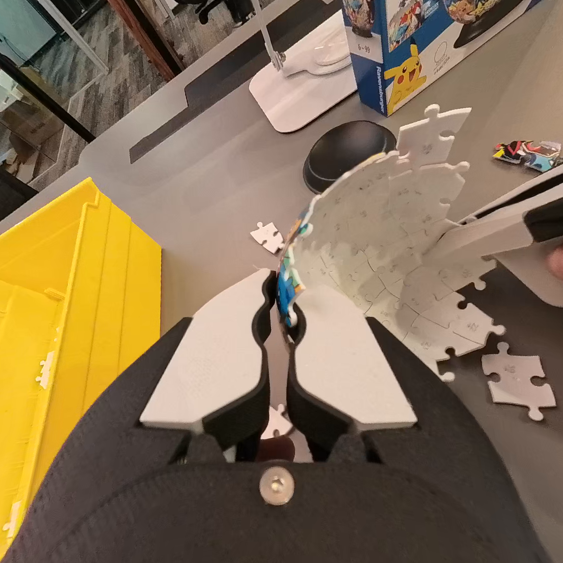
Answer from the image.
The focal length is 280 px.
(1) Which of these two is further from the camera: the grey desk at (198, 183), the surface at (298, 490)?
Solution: The grey desk at (198, 183)
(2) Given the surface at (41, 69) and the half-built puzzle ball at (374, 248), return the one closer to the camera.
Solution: The half-built puzzle ball at (374, 248)
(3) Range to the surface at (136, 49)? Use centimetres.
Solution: 307.9cm
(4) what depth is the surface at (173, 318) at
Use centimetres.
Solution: 28.6cm
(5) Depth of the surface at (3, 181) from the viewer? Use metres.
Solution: 0.808m
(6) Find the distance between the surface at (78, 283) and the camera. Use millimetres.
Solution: 208mm
